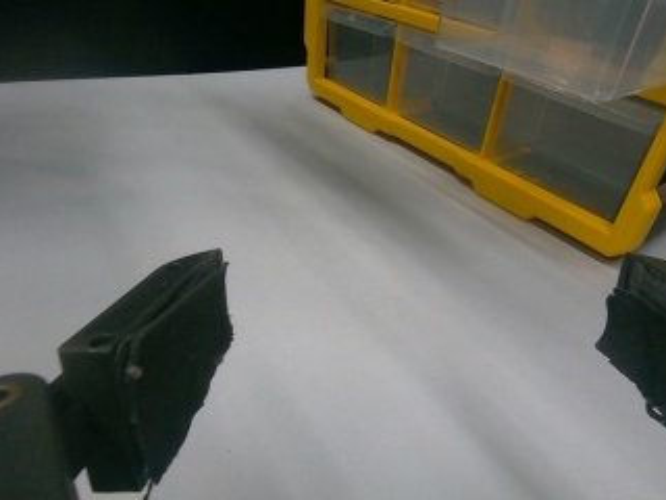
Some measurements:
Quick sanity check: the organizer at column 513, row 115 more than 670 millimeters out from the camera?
No.
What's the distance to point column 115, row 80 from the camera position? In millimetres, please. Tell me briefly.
About 538 millimeters.
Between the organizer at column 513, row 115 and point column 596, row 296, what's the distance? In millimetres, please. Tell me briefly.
approx 149 millimeters
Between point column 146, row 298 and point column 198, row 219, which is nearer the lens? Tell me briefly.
The closer one is point column 146, row 298.
